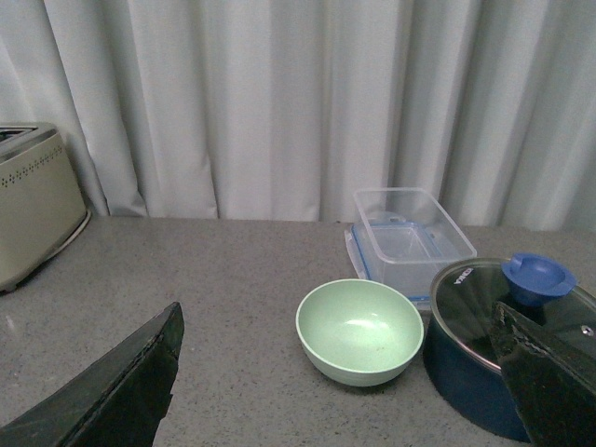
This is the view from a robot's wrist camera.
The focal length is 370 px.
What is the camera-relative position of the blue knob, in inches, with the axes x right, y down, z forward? (8.6, 1.8, 13.1)
